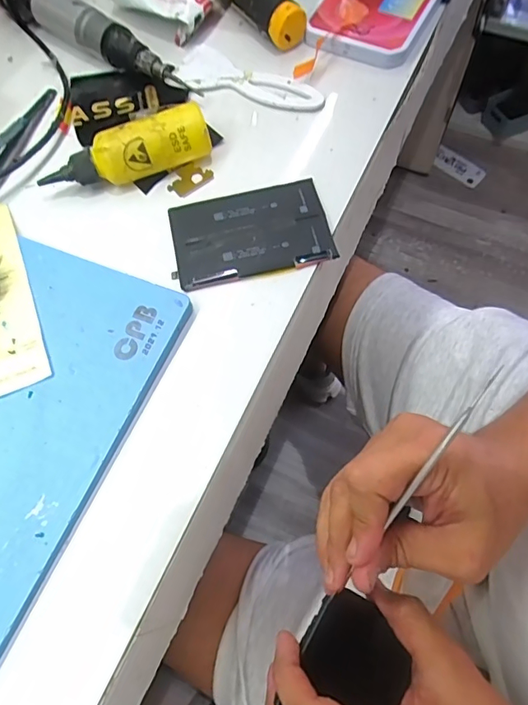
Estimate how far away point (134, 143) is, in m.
0.33
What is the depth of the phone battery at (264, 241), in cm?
32.6
